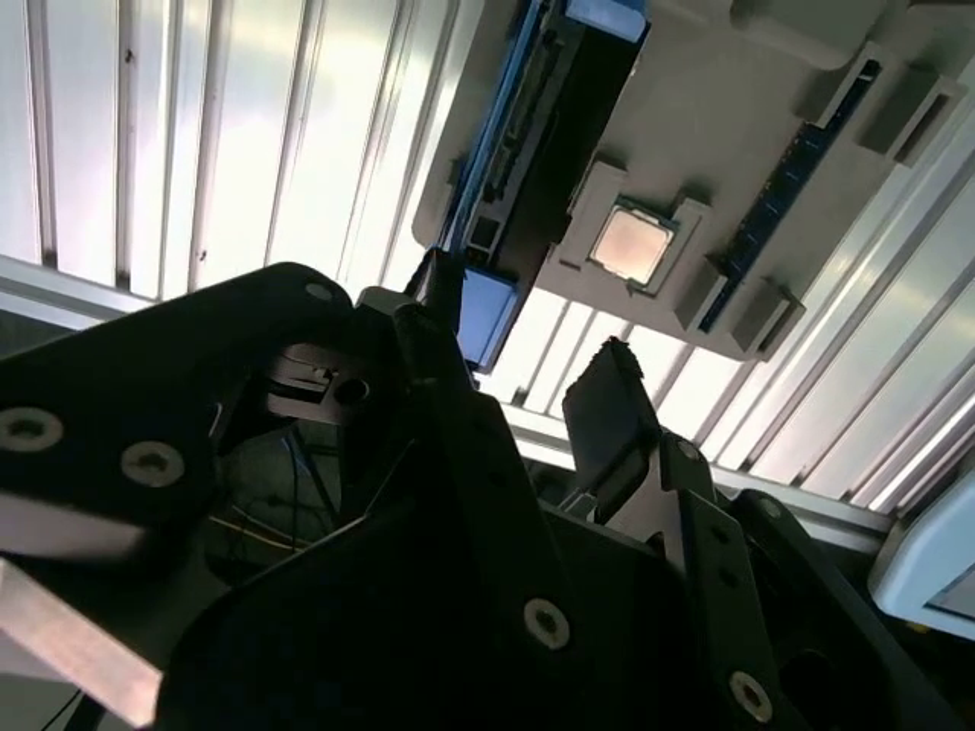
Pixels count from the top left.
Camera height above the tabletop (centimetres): 30.9
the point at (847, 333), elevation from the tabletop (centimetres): 0.0
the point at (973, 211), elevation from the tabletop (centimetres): 0.0
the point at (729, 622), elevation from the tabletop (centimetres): 26.1
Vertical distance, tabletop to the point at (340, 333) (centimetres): 22.1
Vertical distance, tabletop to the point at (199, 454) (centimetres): 25.8
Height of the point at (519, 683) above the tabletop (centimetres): 27.7
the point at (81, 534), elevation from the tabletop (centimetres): 27.0
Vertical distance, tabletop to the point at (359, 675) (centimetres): 27.5
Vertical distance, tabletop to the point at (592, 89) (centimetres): 15.7
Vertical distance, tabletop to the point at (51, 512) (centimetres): 27.0
